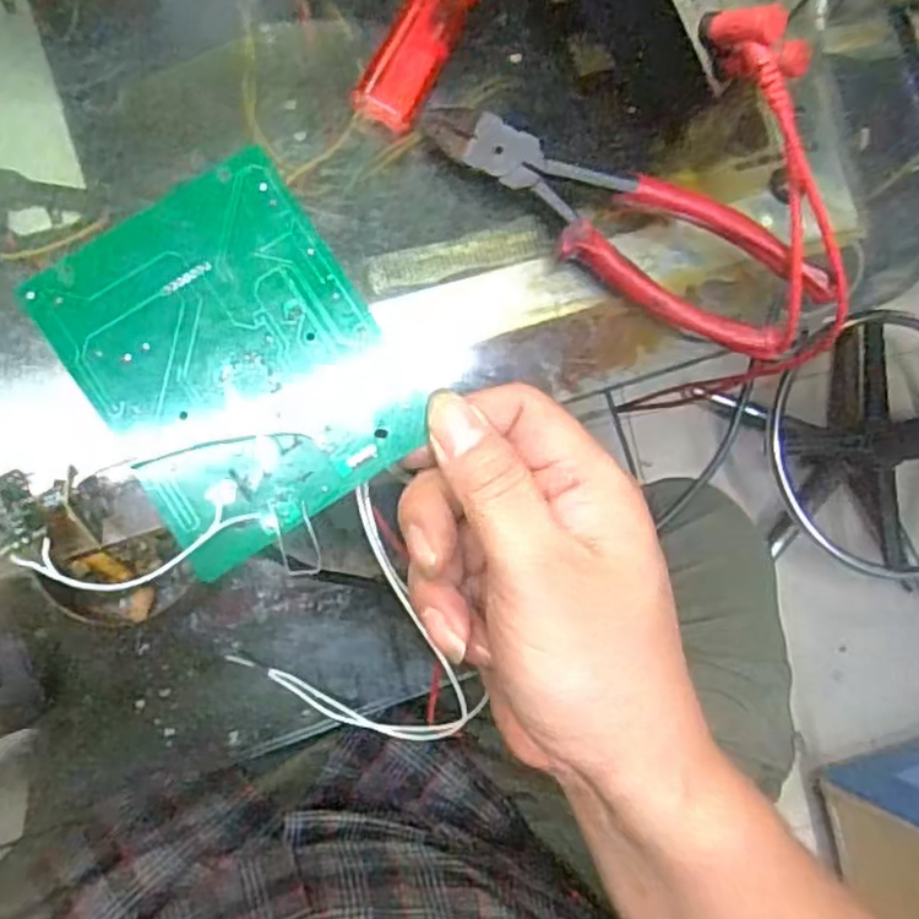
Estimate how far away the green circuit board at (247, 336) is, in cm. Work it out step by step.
Edge pixels: (137, 212), (324, 509)
Real span across the view ≈ 11.5 cm
Span in pixels = √((324 − 137)² + (509 − 212)²) = 351 px
Focal length ≈ 820 px
Distance from the camera = focal length × real span / span in pixels = 820 × 11.5 / 351 = 26.9 cm
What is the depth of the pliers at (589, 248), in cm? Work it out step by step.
Edge pixels: (434, 108), (818, 299)
Real span across the view ≈ 15.8 cm
Span in pixels = √((818 − 434)² + (299 − 108)²) = 429 px
Distance from the camera = focal length × real span / span in pixels = 820 × 15.8 / 429 = 30.2 cm
